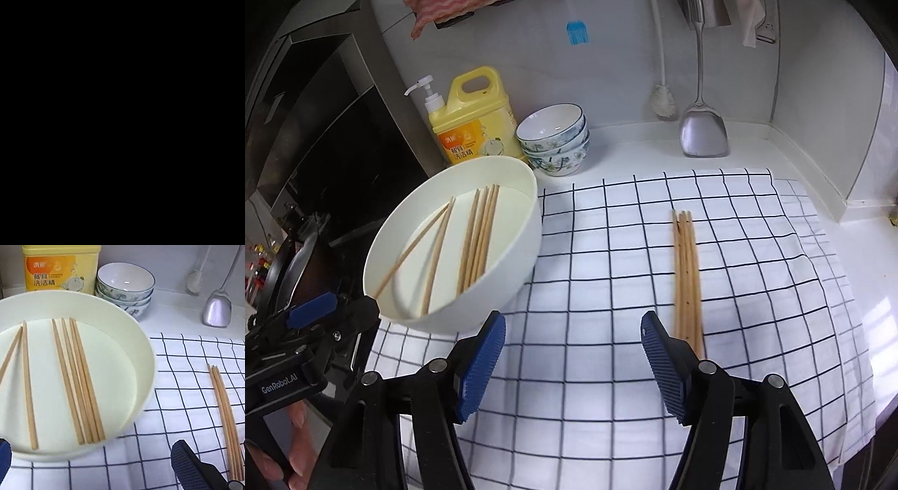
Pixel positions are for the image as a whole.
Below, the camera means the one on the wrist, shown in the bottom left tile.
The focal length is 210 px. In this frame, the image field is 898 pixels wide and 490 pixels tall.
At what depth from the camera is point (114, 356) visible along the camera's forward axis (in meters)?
0.346

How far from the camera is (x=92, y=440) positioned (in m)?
0.246

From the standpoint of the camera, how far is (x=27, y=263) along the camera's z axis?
1.017 ft

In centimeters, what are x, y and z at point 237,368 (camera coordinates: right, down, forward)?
(26.6, -0.2, 44.2)

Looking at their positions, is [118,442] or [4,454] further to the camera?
[118,442]

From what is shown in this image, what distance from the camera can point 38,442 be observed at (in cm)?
22.8

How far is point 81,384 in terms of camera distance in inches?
11.58

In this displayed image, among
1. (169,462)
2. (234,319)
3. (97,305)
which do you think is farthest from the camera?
(234,319)

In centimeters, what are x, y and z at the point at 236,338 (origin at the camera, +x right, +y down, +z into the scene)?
(32.2, -8.6, 53.8)

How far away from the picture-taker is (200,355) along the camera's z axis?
17.02 inches

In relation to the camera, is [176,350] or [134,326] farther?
[176,350]

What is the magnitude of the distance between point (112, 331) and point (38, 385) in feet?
0.519

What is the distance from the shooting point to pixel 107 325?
1.205 feet

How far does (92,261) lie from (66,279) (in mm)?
59

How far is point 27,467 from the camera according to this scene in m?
0.222

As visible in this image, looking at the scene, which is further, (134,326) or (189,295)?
(189,295)

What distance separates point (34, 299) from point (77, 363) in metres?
0.147

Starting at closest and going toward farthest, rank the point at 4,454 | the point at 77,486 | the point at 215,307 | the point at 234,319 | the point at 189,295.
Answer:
the point at 4,454 < the point at 77,486 < the point at 215,307 < the point at 189,295 < the point at 234,319

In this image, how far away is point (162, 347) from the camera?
414mm

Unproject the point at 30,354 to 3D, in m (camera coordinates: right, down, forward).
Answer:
(-0.143, -0.022, 0.312)

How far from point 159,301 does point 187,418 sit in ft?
1.079

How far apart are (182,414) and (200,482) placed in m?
0.259

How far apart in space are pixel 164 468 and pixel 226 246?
530 millimetres
